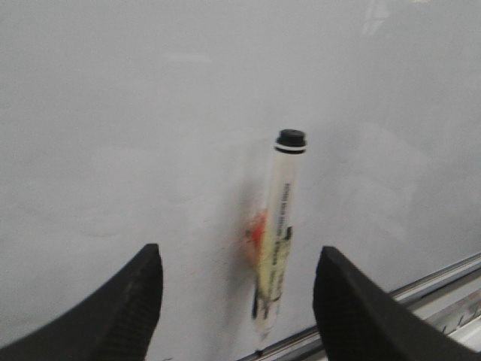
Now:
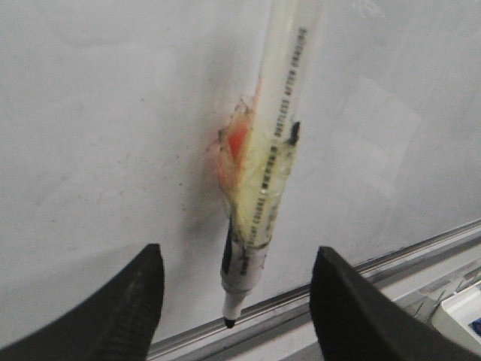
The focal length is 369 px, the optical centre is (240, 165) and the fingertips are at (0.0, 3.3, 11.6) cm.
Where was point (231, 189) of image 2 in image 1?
[255, 266]
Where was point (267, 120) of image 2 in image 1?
[272, 227]
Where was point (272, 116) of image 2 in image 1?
[275, 225]
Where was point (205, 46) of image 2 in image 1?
[238, 188]
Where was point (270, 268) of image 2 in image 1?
[284, 315]
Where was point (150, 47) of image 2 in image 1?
[210, 194]
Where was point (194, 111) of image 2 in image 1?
[232, 222]
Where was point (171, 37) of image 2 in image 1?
[220, 187]
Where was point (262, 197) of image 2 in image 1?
[273, 270]
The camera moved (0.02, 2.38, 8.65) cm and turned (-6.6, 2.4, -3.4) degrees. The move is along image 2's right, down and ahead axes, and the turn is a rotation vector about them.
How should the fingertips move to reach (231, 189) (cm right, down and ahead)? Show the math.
Match in image 1: (255, 266)
Lens distortion: small
With the camera's turn undone = (255, 266) rotated by (6.6, -2.4, 3.4) degrees = (235, 222)
Disparity in y = 222 − 189 = 33 px
Pixels from centre = 222 − 165 = 57 px
Depth = (focal length × move down − pixels from centre × move ahead) ÷ disparity = (369 × 2.38 − 57 × 8.65) ÷ 33 = (878.22 − 493.05) ÷ 33 = 385.17 ÷ 33 = 11.7 cm
Right of the camera = (x − centre x) × depth ÷ focal length = (231 − 240) × 11.7 ÷ 369 = -0.3 cm
Down from the camera = (y − centre y) × depth ÷ focal length = (189 − 165) × 11.7 ÷ 369 = 0.8 cm
From the fingertips = (right, down, depth) − fingertips = (-0.3, 0.8, 11.7) − (0.0, 3.3, 11.6) = (-0.3, -2.5, 0.1) cm
Between the fingers? no
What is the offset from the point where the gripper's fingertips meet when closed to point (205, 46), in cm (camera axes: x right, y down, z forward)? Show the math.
Match in image 1: (238, 188)
Lens distortion: small
With the camera's turn undone = (238, 188) rotated by (6.6, -2.4, 3.4) degrees = (222, 145)
Disparity in y = 145 − 46 = 99 px
Pixels from centre = 145 − 165 = -20 px
Depth = (focal length × move down − pixels from centre × move ahead) ÷ disparity = (369 × 2.38 − (-20) × 8.65) ÷ 99 = (878.22 − (-173)) ÷ 99 = 1051.22 ÷ 99 = 10.6 cm
Right of the camera = (x − centre x) × depth ÷ focal length = (205 − 240) × 10.6 ÷ 369 = -1.0 cm
Down from the camera = (y − centre y) × depth ÷ focal length = (46 − 165) × 10.6 ÷ 369 = -3.4 cm
From the fingertips = (right, down, depth) − fingertips = (-1.0, -3.4, 10.6) − (0.0, 3.3, 11.6) = (-1.0, -6.7, -1.0) cm
Between the fingers? no
